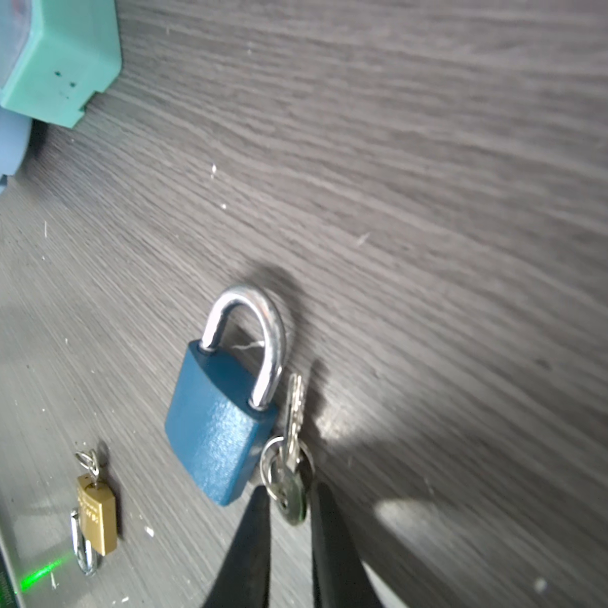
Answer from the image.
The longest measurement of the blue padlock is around 64 millimeters.
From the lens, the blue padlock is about 101 millimeters away.
